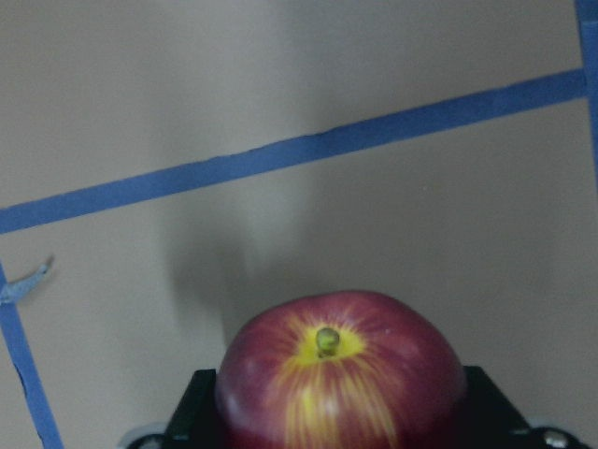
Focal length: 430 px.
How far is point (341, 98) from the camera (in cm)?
15.3
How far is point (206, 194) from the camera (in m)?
0.163
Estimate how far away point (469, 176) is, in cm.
15.4
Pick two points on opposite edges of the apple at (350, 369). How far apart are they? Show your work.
Actual span ≈ 8.0 cm
Edge pixels: (220, 369), (462, 369)
Span in pixels = 462 - 220 = 242 px
